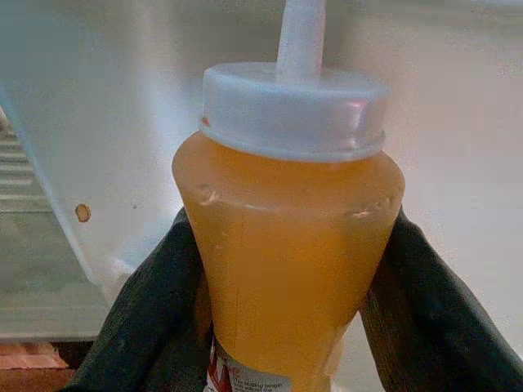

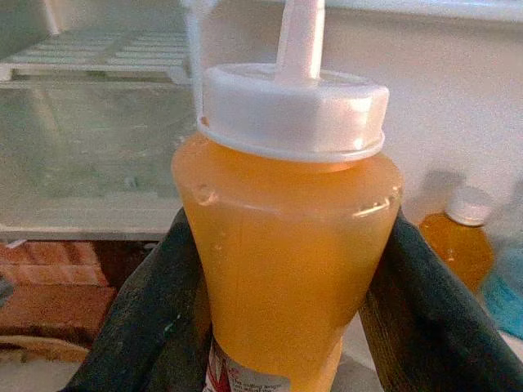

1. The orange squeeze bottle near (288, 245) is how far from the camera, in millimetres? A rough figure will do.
Approx. 56 mm
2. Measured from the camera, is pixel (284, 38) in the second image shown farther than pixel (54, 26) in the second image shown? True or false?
False
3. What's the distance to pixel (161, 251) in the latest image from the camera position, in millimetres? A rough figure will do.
Approx. 65 mm
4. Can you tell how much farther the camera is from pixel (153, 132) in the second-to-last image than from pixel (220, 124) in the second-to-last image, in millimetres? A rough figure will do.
Approx. 159 mm
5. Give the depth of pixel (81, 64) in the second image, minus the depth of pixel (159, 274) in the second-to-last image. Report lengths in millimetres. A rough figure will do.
403 mm
